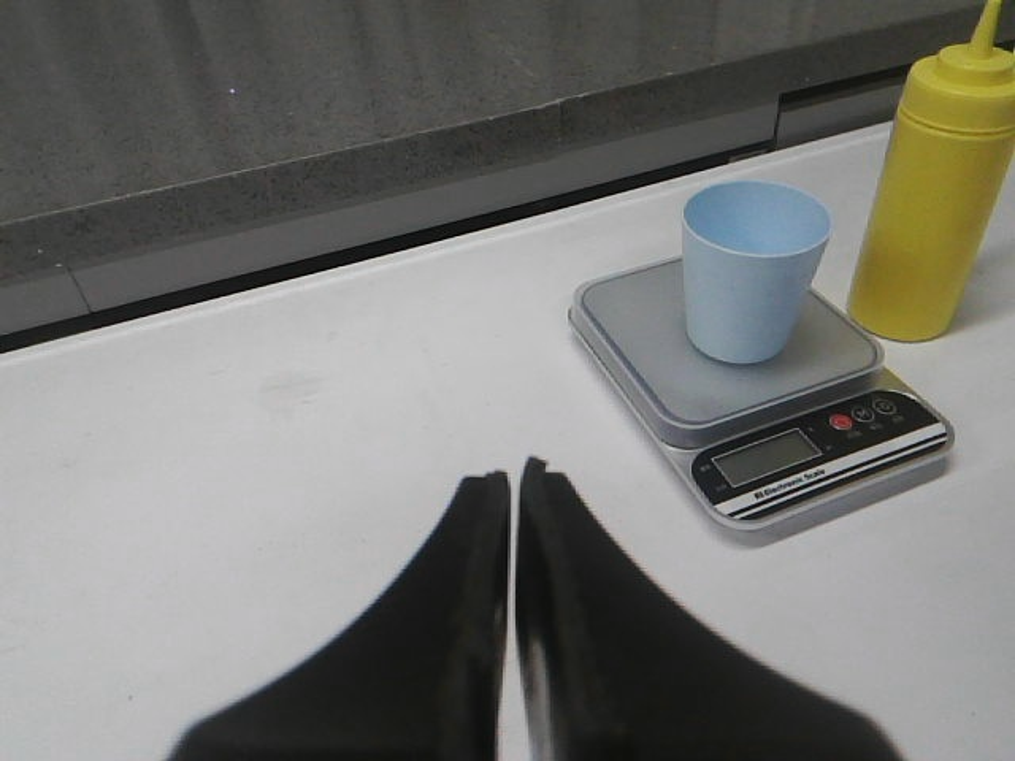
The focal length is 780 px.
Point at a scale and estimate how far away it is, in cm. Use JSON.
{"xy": [801, 436], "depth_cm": 42.3}
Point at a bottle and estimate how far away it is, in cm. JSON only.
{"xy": [953, 130], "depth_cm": 41.2}
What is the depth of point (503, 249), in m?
0.621
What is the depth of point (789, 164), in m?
0.691
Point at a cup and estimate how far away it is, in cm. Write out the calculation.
Position in the image: (755, 233)
Edge pixels: (756, 181), (756, 362)
Size in the image = 362 − 181 = 181 px
True size ≈ 10.1 cm
Distance from the camera = focal length × true size ÷ size in the image = 780 × 10.1 ÷ 181 = 43.5 cm
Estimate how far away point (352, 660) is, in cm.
6.9
